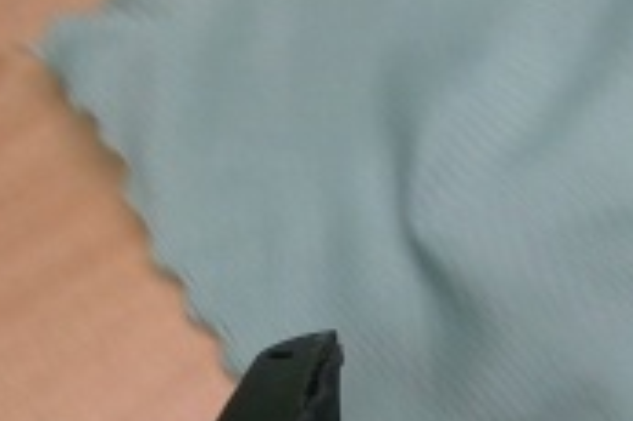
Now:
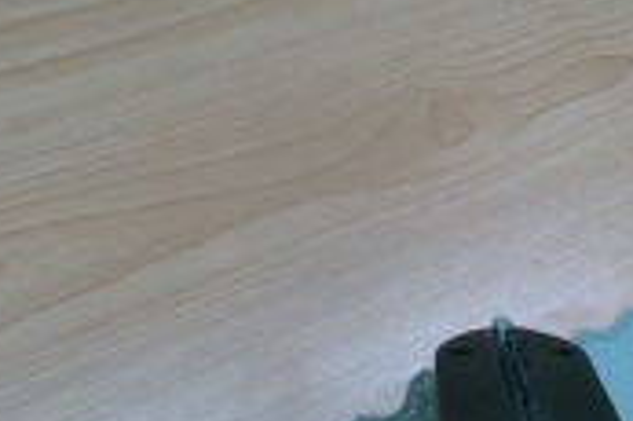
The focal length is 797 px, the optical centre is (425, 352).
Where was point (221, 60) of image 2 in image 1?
out of view
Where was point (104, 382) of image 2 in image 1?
out of view
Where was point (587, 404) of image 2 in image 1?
on the gripper
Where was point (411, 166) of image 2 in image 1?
out of view
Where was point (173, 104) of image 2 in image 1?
out of view
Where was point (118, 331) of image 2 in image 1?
out of view
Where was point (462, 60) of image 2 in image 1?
out of view
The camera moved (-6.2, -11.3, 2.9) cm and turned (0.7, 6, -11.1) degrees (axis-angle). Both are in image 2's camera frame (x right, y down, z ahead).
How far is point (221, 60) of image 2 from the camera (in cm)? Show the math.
Match in image 1: out of view, so can't triangulate
Depth ≈ 19.1 cm
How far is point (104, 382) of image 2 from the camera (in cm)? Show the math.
Match in image 1: out of view, so can't triangulate
Depth ≈ 15.2 cm
